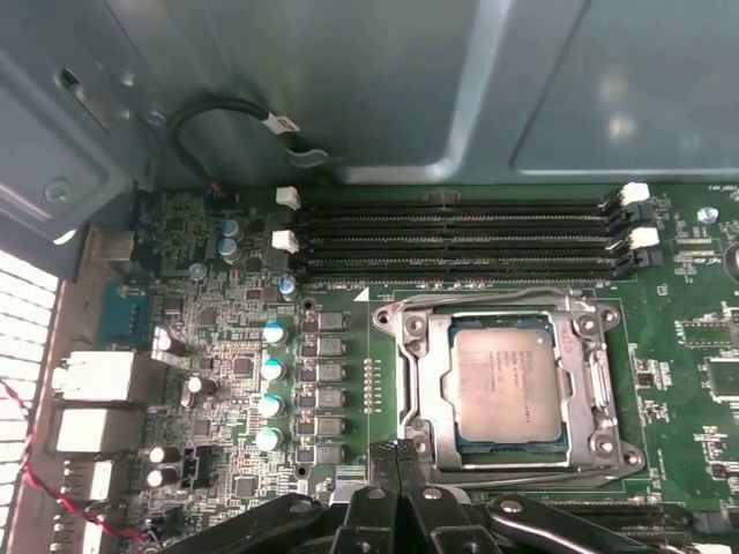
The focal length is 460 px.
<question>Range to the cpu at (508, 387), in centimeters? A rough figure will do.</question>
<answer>18 cm.</answer>
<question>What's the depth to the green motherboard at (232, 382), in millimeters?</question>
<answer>186 mm.</answer>
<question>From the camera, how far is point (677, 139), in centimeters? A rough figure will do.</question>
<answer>18 cm.</answer>
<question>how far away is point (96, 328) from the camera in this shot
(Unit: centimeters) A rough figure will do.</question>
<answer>18 cm.</answer>
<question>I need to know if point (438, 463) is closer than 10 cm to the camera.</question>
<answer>No.</answer>
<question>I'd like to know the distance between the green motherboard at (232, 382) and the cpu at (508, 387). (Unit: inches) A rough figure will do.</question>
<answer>4 in.</answer>
